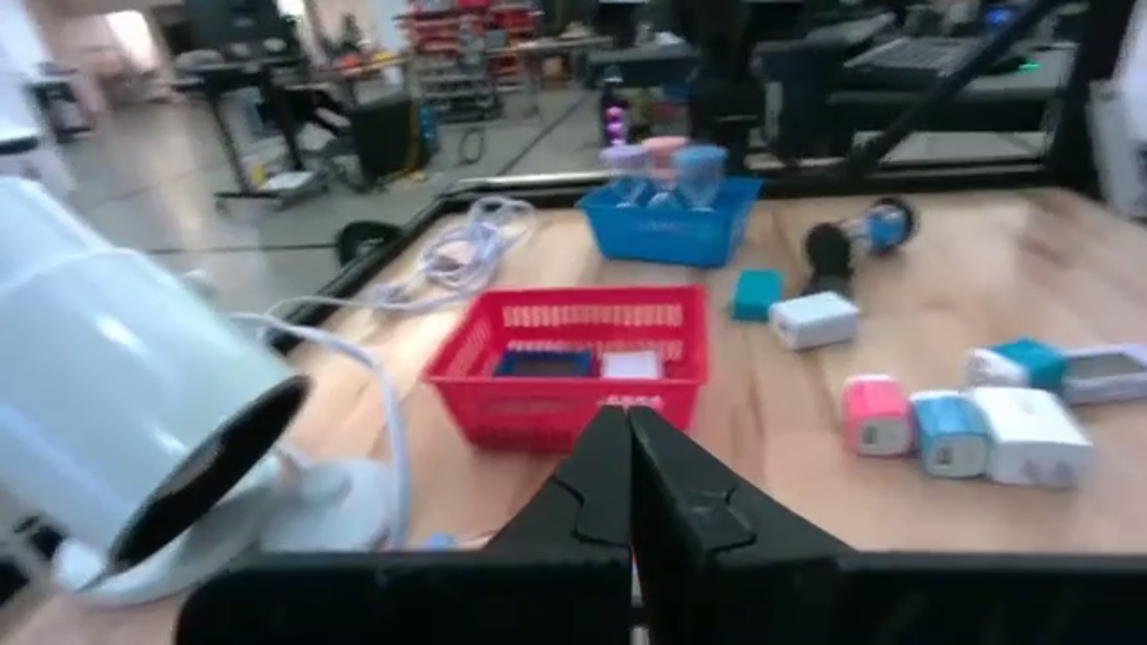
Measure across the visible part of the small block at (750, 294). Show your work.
Actual size ≈ 3.6 cm
Opposite edges: (733, 294), (782, 294)
Size in pixels = 782 - 733 = 49 px
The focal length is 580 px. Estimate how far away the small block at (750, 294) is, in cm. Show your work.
Depth = focal length · actual size / size in pixels = 580 · 3.6 / 49 = 42.6 cm
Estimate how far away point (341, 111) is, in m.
4.383
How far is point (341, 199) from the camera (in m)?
4.044
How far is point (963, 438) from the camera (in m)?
0.271
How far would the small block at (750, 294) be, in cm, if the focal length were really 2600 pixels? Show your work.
Depth = focal length · actual size / size in pixels = 2600 · 3.6 / 49 = 191.0 cm
